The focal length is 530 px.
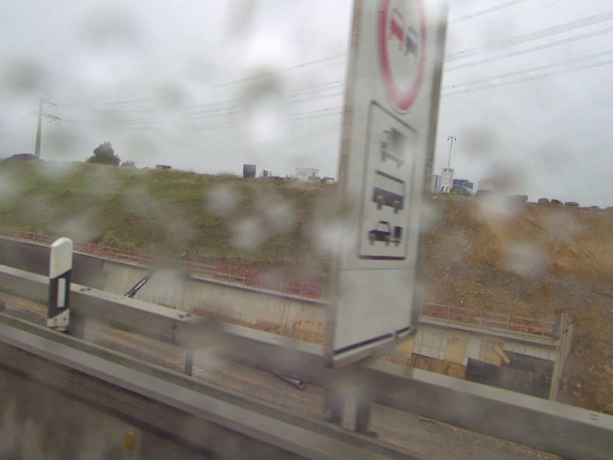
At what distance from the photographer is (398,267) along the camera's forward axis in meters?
2.87

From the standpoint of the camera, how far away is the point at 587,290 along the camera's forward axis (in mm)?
45470

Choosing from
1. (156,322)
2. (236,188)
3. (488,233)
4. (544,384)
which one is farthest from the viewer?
(236,188)

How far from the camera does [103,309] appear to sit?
5575 cm

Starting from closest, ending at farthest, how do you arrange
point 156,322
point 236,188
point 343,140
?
point 343,140
point 156,322
point 236,188

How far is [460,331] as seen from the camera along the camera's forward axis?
3567 cm

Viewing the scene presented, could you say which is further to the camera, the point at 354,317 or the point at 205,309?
the point at 205,309

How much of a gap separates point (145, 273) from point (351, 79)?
53.8 meters

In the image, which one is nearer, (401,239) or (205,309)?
(401,239)

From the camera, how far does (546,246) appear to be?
158 ft

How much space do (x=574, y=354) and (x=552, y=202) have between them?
2878 centimetres

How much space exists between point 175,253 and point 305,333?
2117cm

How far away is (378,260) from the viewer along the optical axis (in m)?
2.59

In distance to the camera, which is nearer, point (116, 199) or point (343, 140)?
point (343, 140)

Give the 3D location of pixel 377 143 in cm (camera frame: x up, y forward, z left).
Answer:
(38, 246, -33)

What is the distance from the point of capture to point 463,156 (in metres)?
2.96

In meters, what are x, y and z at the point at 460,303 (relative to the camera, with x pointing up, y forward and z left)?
(-5.13, 38.99, -11.17)

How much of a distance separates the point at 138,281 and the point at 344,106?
54464 millimetres

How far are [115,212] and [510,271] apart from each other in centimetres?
5178

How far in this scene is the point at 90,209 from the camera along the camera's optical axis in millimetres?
74929

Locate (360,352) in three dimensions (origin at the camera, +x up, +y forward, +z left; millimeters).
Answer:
(-8692, 38885, -3887)

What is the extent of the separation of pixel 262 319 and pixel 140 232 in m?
26.3

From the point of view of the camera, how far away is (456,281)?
136 feet
